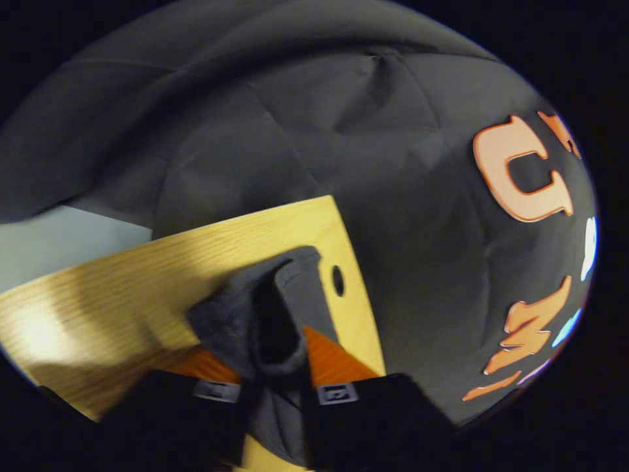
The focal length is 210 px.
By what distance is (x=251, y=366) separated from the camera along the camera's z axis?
8.5 centimetres

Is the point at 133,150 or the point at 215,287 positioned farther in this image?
the point at 133,150

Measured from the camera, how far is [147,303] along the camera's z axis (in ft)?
0.246

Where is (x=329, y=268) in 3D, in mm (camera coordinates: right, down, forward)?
(24, 56, 320)

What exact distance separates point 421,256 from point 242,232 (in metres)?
0.462

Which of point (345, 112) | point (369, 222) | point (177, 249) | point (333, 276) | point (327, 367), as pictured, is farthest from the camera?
point (369, 222)

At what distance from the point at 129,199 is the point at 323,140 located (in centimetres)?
63.7

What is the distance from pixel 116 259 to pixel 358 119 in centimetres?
54.0

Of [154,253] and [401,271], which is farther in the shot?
[401,271]

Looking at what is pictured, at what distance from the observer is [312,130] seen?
0.462 m

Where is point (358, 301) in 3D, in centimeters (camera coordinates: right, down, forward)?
(10.0, 16.1, 43.1)

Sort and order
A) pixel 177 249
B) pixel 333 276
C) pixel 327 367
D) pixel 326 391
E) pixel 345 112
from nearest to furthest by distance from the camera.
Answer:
pixel 326 391 < pixel 327 367 < pixel 177 249 < pixel 333 276 < pixel 345 112

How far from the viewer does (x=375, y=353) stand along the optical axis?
1.595 feet

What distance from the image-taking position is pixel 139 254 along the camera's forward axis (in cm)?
7.9

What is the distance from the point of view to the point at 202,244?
0.396ft

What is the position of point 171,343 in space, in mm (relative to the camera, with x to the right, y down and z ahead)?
(-73, 66, 78)

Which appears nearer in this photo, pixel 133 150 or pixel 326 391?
pixel 326 391

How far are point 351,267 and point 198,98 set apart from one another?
533 mm

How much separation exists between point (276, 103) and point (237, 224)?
419mm

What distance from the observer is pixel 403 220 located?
0.496 m

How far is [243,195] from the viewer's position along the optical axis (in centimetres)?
55.3

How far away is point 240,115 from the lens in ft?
1.306

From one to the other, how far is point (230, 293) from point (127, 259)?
0.216 ft
